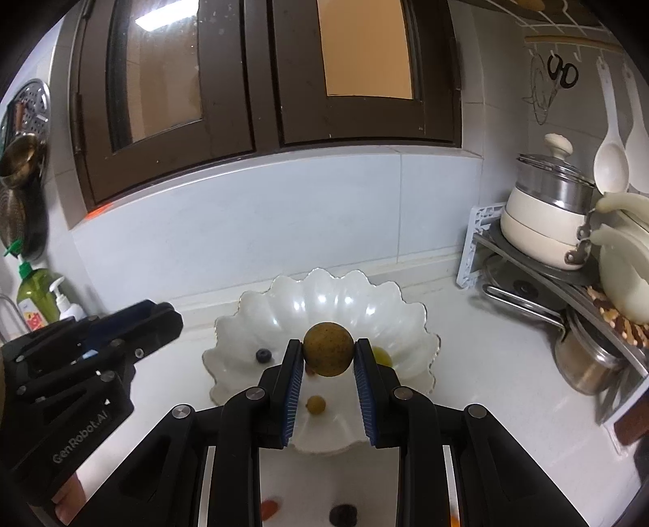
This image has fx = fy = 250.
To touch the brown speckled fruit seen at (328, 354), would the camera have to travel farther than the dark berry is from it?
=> no
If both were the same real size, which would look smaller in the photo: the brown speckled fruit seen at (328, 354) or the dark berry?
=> the dark berry
